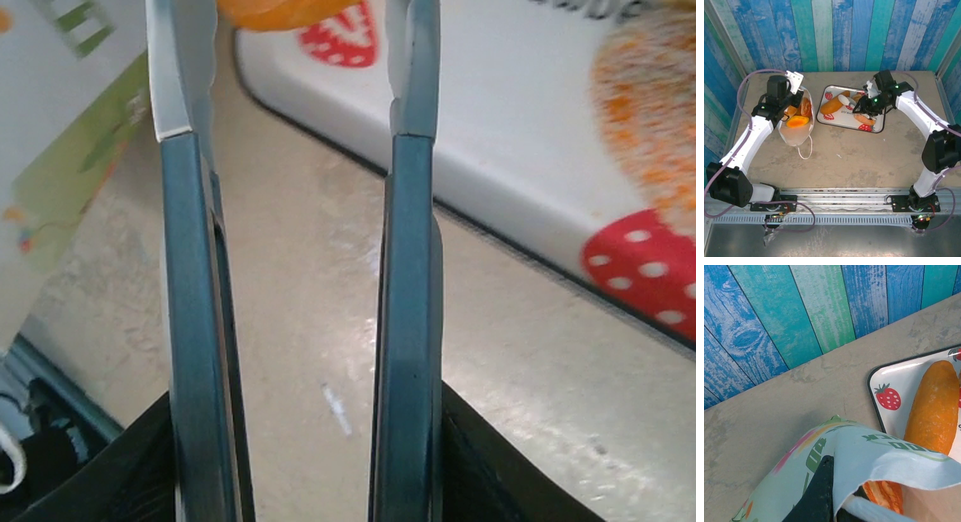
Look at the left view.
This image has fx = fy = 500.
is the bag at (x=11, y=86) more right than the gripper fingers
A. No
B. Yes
A. No
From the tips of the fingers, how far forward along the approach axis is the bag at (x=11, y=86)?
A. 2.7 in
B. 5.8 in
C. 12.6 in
B. 5.8 in
